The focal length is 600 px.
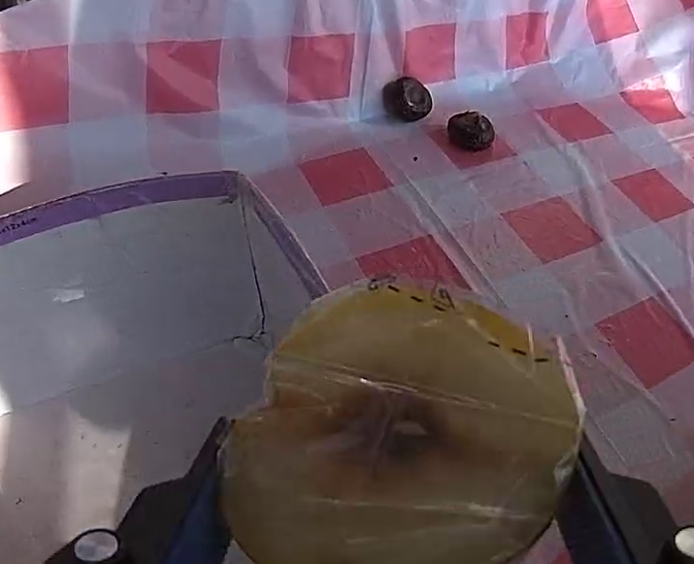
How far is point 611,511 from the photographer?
0.08m

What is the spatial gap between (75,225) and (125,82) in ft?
0.55

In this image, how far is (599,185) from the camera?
448 millimetres

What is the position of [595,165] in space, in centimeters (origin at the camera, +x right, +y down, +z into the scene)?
(20.7, -9.9, 46.6)

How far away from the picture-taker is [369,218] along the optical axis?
0.42 m

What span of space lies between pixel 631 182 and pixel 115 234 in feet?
1.30

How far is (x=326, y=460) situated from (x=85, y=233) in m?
0.21

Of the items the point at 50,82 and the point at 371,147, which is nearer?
the point at 50,82

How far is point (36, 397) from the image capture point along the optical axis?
0.31 m

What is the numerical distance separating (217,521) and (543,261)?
33.5 centimetres

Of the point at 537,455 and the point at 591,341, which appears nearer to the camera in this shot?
the point at 537,455

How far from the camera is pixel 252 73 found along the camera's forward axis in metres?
0.43

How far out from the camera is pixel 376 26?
45.3cm

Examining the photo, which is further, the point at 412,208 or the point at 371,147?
the point at 371,147

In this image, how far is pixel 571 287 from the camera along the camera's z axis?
14.73 inches

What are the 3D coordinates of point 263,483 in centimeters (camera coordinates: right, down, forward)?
(-1.4, 3.4, 9.6)

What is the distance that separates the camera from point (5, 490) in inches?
10.83
